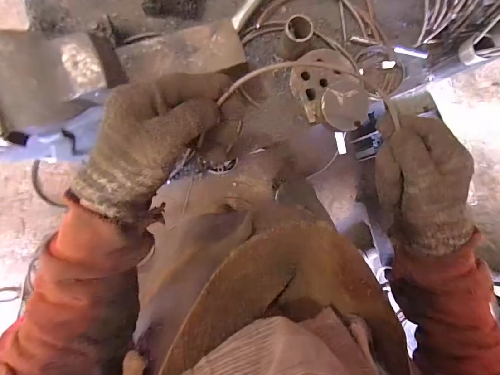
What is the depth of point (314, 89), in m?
0.465
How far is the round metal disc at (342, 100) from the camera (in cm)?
44.0
